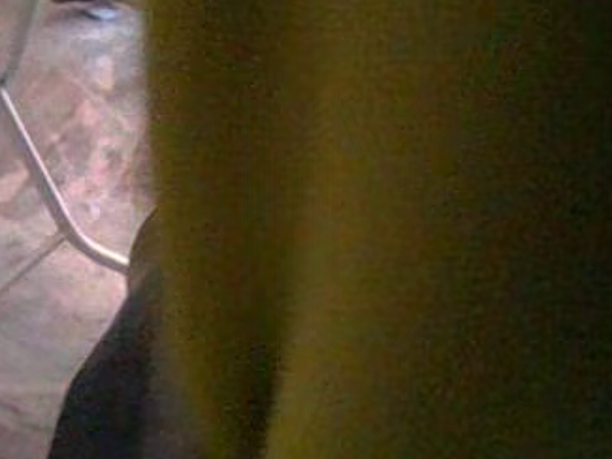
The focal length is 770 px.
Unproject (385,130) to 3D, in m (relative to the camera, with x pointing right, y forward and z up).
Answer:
(0.006, 0.058, 0.007)

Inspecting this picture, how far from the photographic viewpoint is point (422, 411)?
0.210 ft

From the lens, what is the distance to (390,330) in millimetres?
63

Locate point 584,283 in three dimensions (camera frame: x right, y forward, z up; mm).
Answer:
(21, 61, -4)

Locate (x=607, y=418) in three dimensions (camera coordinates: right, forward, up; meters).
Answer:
(0.023, 0.063, -0.015)

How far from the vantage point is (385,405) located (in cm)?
6.4

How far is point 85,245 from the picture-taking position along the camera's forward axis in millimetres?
1111

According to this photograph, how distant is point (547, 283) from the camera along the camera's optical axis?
61mm

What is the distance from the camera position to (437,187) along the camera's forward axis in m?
0.060

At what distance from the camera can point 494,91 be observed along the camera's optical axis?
5.9cm

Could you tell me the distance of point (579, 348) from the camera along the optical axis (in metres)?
0.062

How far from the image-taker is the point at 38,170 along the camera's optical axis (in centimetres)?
105.9
